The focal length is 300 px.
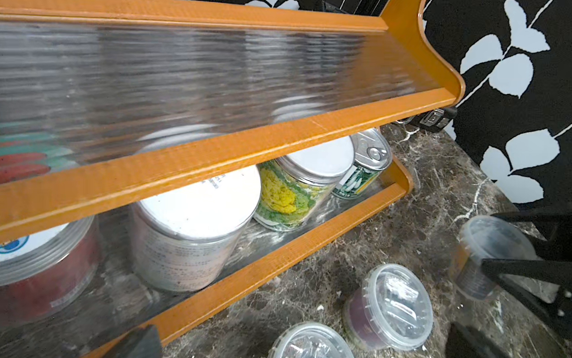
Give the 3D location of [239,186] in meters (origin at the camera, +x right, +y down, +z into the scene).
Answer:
(-0.032, 0.005, 0.213)

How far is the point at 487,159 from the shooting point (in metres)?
0.658

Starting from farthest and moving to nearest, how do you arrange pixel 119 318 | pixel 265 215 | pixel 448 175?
1. pixel 448 175
2. pixel 265 215
3. pixel 119 318

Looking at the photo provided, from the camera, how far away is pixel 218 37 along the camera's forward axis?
0.768ft

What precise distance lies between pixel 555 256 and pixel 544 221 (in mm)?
32

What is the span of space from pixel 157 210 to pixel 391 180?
0.342 metres

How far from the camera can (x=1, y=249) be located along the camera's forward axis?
6.20 inches

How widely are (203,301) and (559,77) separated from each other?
0.692 metres

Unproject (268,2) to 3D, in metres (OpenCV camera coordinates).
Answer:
(-0.034, -0.326, 0.591)

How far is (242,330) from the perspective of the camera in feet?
0.905

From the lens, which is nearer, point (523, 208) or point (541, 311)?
point (541, 311)

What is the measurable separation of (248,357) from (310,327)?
0.071 m

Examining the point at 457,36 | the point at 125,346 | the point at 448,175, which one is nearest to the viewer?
the point at 125,346

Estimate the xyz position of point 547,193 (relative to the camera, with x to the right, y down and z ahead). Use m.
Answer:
(0.542, 0.027, 0.597)

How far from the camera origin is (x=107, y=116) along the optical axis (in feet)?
0.534

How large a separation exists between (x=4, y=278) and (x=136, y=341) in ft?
0.402

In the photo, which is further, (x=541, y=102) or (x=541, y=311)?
(x=541, y=102)

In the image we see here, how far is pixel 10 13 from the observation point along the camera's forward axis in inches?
6.74

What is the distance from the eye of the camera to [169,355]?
0.248 m

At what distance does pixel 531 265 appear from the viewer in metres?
0.244

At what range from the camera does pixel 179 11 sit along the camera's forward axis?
0.224m

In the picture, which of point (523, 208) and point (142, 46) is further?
point (523, 208)

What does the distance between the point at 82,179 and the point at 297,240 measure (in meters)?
0.220
